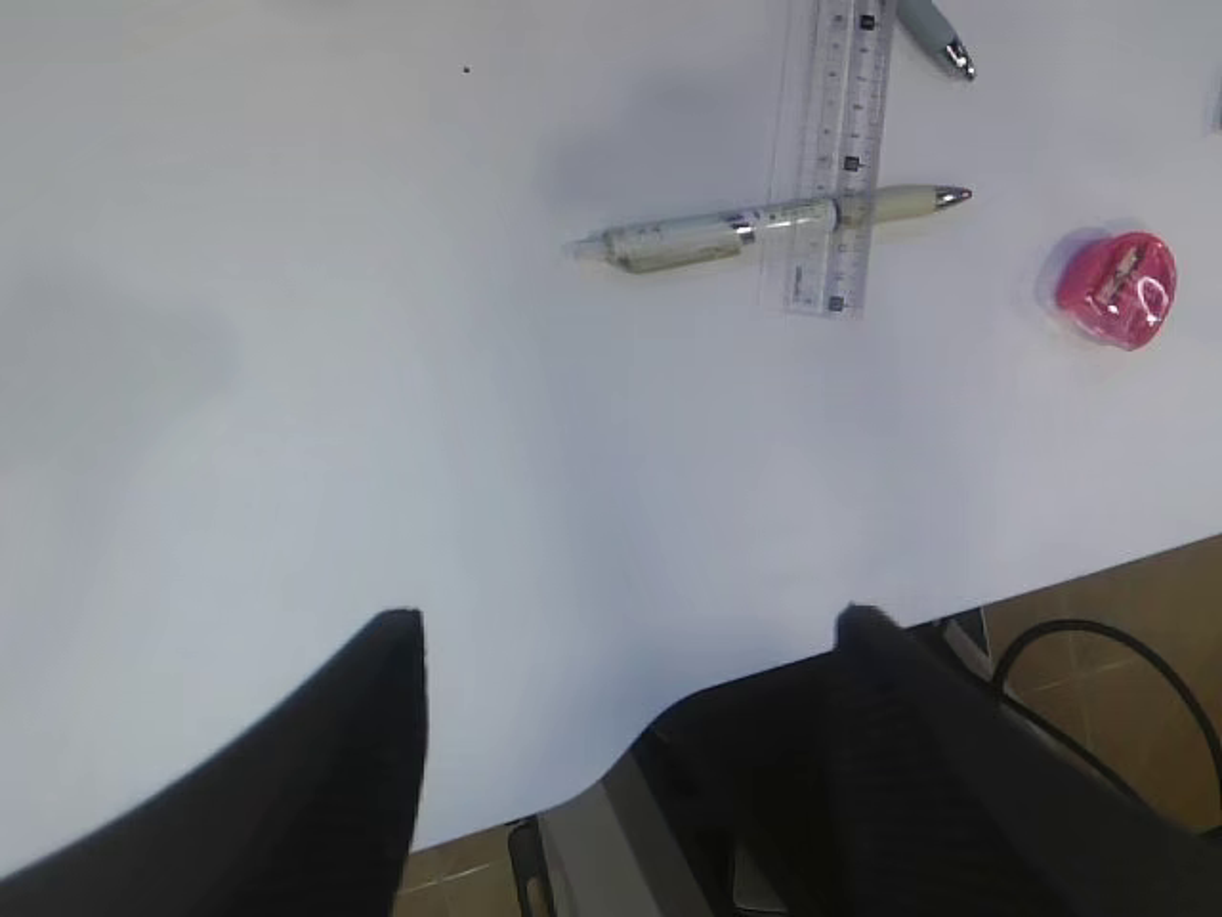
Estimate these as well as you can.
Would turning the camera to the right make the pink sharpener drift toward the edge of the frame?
No.

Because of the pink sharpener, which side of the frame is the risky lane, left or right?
Right.

